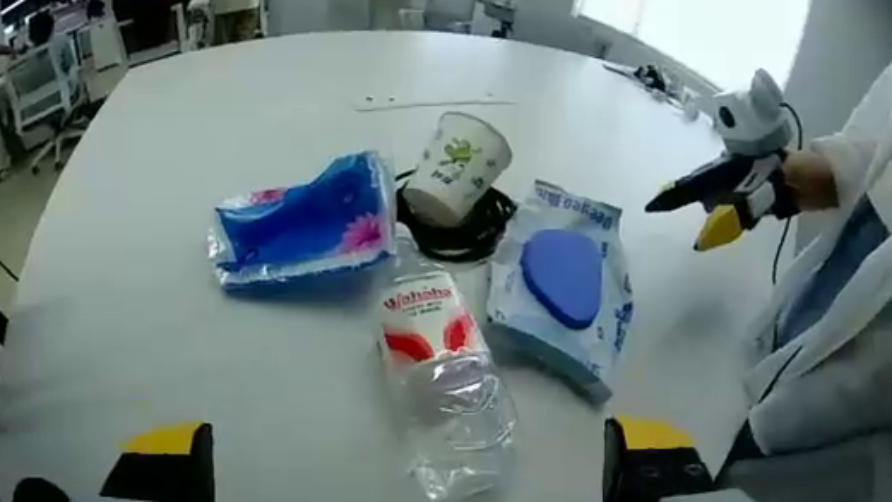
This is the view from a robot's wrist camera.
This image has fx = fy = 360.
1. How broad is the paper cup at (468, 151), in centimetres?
~5.9 cm
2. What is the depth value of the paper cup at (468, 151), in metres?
~0.271 m
